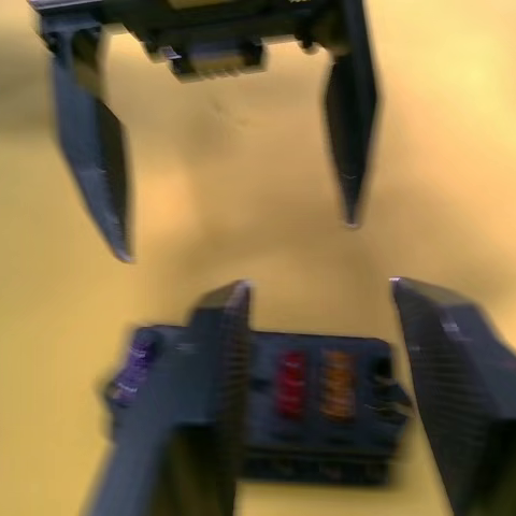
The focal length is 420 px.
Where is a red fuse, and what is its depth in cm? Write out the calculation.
Position in the image: (290, 391)
Endpoints: (290, 418), (291, 352)
Apparent size = sqrt((291 - 290)^2 + (418 - 352)^2) = 66 px
Real size: about 2.1 cm
Distance from the camera = focal length * real size / apparent size = 420 * 2.1 / 66 = 13.4 cm
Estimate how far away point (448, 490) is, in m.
0.07
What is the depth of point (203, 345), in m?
0.07
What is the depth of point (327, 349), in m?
0.14
